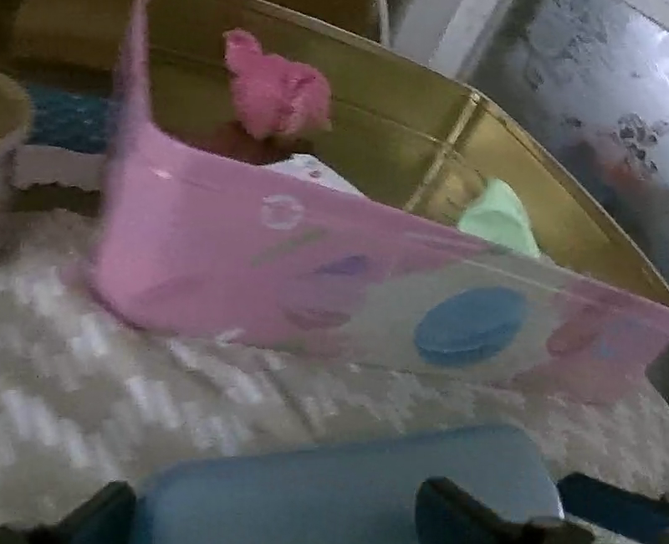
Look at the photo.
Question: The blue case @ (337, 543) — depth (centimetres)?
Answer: 12.3 cm

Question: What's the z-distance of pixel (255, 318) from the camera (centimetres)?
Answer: 20.7 cm

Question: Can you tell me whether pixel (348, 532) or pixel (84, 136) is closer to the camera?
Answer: pixel (348, 532)

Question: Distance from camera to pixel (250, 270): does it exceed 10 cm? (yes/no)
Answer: yes

